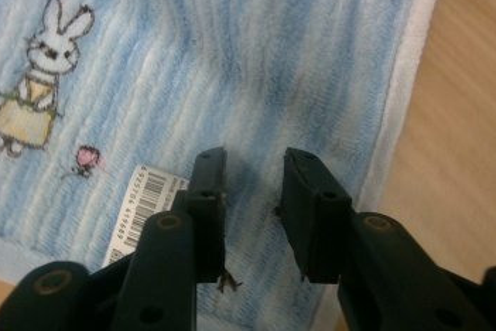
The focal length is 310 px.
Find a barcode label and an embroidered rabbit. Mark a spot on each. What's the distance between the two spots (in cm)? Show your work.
Barcode label: at (153, 187), depth ≈ 10.9 cm
Embroidered rabbit: at (19, 123), depth ≈ 11.4 cm
Offset across the image ≈ 5.7 cm
Depth offset = 11.4 − 10.9 = 0.5 cm
Total distance = √(offset across the image² + depth offset²) = √(5.7² + 0.5²) = 5.7 cm
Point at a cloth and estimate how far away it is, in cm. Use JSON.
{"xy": [190, 72], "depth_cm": 11.7}
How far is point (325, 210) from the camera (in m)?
0.071
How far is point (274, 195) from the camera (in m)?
0.112
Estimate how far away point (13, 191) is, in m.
0.112
